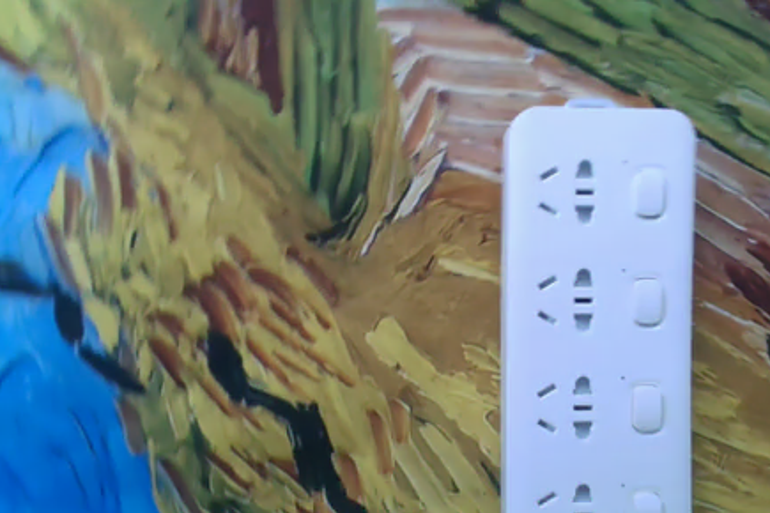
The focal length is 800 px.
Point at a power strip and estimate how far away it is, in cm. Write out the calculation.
Pixel: (597, 211)
Endpoints: (503, 329), (689, 331)
Size in pixels = √((689 - 503)² + (331 - 329)²) = 186 px
True size ≈ 7.3 cm
Distance = focal length × true size / size in pixels = 800 × 7.3 / 186 = 31.4 cm
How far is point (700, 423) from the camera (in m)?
0.343
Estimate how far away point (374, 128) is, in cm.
32.4
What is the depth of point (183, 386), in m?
0.323
